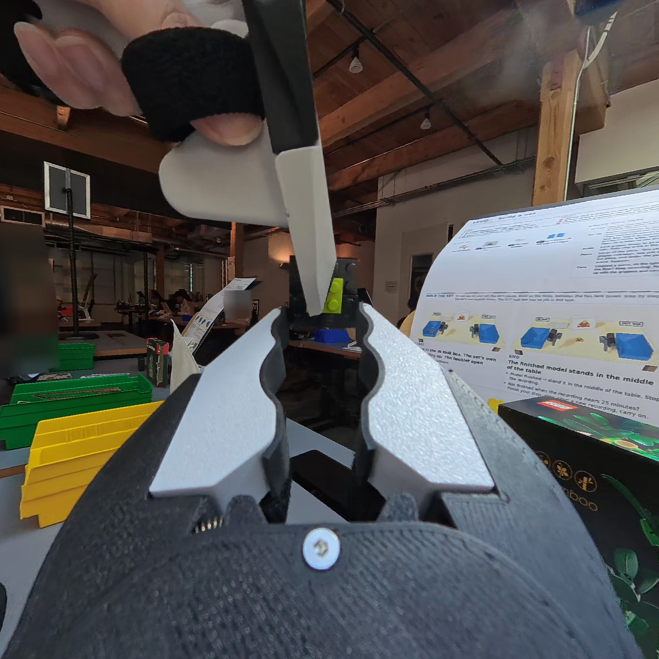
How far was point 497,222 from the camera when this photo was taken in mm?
511

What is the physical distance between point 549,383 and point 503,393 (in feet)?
0.154

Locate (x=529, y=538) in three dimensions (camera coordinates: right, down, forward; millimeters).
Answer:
(35, 37, 55)

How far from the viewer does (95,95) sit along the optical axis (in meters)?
0.115

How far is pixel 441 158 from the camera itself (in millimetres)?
4717

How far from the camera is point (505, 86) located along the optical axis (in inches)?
129.58

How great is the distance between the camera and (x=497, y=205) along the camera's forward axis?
13.845 feet

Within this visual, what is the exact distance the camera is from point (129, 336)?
232.2 centimetres

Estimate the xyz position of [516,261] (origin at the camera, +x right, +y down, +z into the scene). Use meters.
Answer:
(0.246, -0.089, 0.413)

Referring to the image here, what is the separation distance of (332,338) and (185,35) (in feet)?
8.736

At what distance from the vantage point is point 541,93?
2.289 meters

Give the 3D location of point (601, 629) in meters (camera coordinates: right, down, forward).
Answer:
(0.039, 0.044, 0.045)

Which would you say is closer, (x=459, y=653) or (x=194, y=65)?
(x=459, y=653)

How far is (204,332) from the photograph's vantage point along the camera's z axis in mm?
1158

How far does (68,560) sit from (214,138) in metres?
0.115

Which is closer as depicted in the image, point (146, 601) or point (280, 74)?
point (146, 601)

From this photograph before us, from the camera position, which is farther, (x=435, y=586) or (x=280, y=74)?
(x=280, y=74)

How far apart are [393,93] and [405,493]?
4.009m

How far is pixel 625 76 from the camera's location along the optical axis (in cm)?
291.2

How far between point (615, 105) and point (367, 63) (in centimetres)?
237.9
